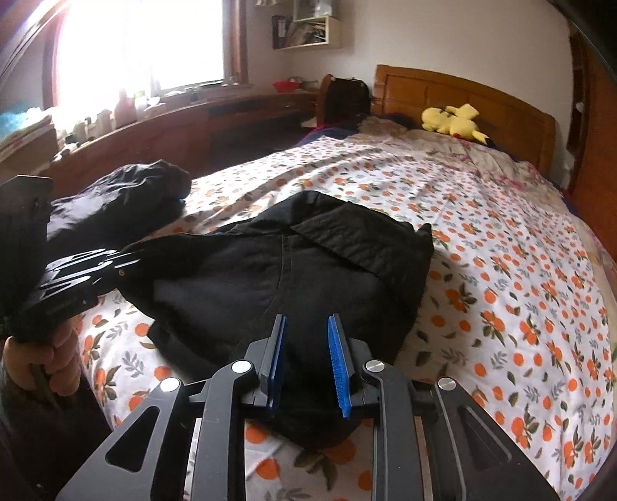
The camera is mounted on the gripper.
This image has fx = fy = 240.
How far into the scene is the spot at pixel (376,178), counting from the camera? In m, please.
Roughly 0.638m
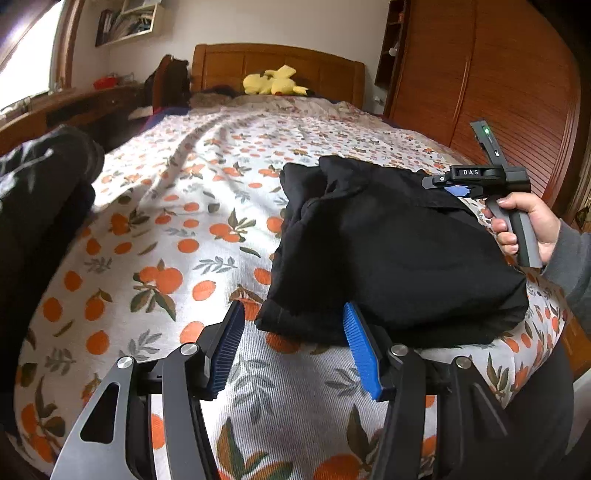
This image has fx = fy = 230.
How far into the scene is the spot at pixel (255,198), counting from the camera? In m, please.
Roughly 0.297m
